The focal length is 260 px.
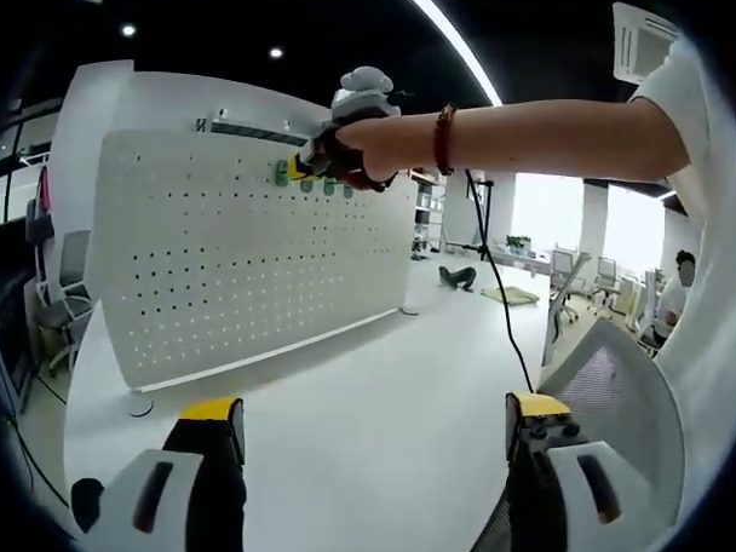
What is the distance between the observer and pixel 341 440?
26.7 cm

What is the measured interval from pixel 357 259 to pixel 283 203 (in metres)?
0.220

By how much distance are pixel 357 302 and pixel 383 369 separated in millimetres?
198

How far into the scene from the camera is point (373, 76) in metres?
0.230

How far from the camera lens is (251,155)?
1.070 ft

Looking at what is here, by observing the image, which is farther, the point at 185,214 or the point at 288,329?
the point at 288,329

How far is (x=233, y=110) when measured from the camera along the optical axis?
210.9 centimetres

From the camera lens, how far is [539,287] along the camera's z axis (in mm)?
1217

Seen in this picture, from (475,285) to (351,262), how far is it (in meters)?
0.799

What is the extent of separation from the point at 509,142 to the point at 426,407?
35.0cm

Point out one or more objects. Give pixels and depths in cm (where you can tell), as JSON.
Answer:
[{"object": "white pegboard mounting plate", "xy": [219, 262], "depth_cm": 33.2}, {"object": "green hooks", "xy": [326, 188], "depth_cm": 45.1}, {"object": "white table", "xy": [377, 383], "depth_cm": 39.4}, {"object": "black cable", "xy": [506, 310]}, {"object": "mesh office chair", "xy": [607, 383]}]

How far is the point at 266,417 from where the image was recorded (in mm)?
286

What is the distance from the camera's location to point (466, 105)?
10.205 ft

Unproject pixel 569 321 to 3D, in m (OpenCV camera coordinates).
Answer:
(2.950, 0.652, 2.854)

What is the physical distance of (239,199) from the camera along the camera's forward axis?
333 mm

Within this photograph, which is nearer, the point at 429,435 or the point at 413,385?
the point at 429,435

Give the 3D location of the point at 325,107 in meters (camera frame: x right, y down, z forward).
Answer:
(-0.609, -2.379, 3.009)

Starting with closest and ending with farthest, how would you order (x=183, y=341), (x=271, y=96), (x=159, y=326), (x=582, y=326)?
1. (x=159, y=326)
2. (x=183, y=341)
3. (x=271, y=96)
4. (x=582, y=326)
